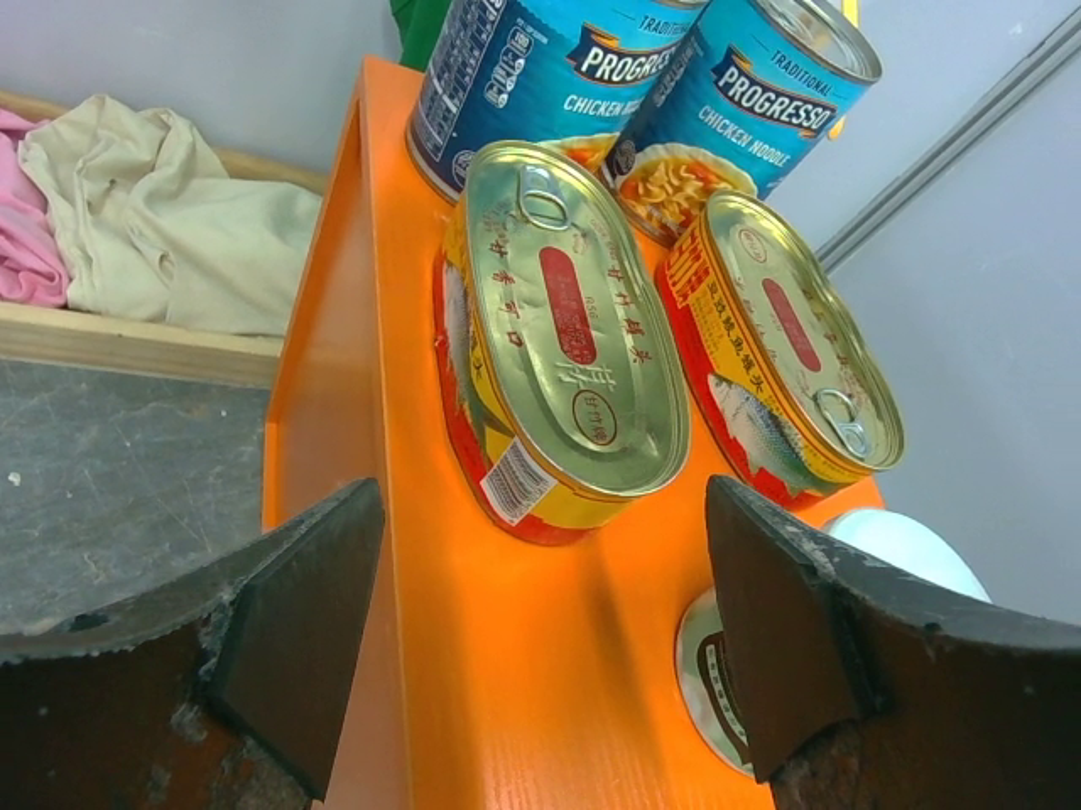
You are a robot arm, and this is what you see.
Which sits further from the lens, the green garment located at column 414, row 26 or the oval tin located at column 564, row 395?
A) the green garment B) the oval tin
A

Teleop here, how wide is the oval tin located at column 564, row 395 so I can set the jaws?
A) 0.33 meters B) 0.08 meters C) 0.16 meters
B

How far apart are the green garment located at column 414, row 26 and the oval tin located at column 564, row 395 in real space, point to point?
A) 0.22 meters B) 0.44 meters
B

